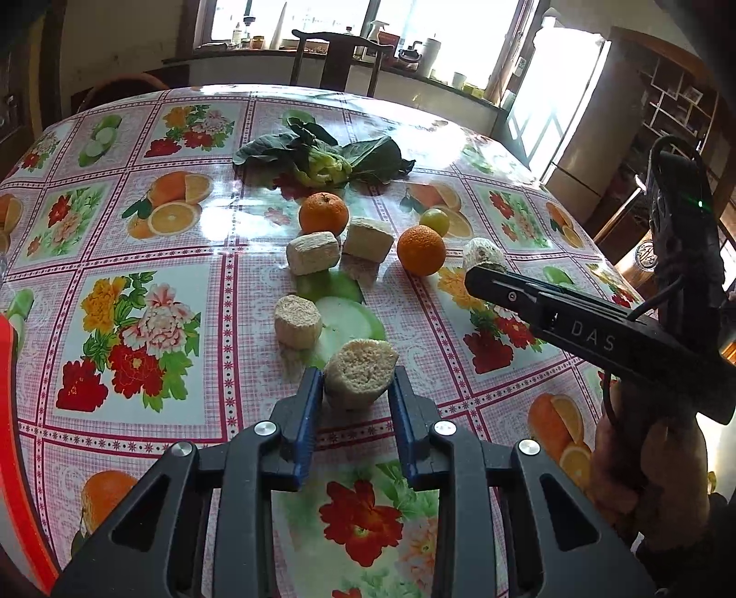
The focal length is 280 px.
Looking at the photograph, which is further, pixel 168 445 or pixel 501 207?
pixel 501 207

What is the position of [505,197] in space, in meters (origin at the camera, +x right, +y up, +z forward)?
(0.198, 0.137, 0.314)

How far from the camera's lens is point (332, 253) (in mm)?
168

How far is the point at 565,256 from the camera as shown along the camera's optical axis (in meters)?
0.277

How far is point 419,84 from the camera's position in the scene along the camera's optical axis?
115.0cm

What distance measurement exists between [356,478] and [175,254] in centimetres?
17.0

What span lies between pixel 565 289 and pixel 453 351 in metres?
0.091

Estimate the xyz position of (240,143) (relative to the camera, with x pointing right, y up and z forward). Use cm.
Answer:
(-11.7, 16.3, 24.2)

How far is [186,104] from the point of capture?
0.771 ft

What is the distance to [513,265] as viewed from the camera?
0.246 meters

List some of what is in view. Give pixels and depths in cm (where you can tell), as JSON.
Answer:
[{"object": "green fruit", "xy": [435, 222]}, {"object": "table", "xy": [138, 221], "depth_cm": 16.9}]

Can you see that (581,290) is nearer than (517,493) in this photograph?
No

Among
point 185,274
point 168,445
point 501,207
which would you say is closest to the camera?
point 168,445

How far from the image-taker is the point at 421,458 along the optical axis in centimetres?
7.1

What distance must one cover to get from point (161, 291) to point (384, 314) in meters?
0.136

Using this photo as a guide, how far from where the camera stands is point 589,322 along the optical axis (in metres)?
0.077

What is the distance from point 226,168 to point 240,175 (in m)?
0.018

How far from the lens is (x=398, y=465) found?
0.378ft
